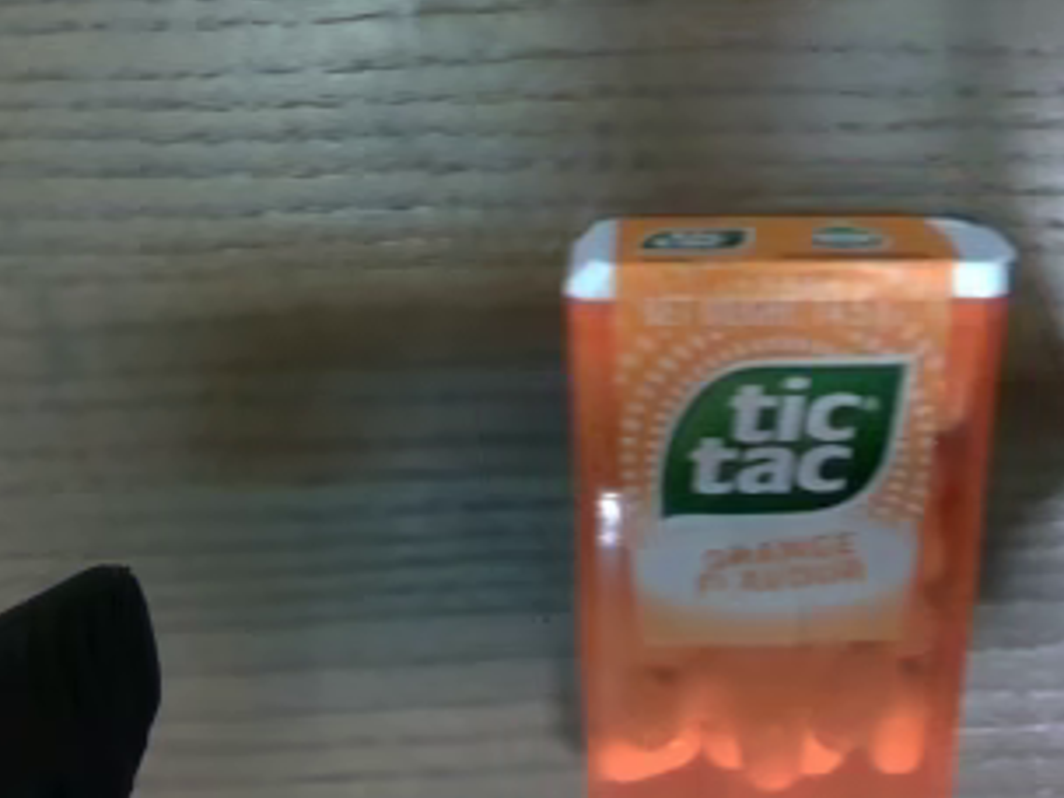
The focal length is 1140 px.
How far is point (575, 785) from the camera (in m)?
0.123
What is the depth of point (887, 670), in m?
0.106
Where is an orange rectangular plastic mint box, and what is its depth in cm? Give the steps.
Pixel: (782, 337)
Endpoints: (579, 537), (978, 537)
Apparent size = 978 - 579 = 399 px
True size ~ 3.6 cm
Distance from the camera = focal length * true size / apparent size = 1140 * 3.6 / 399 = 10.3 cm
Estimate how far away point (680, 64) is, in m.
0.104
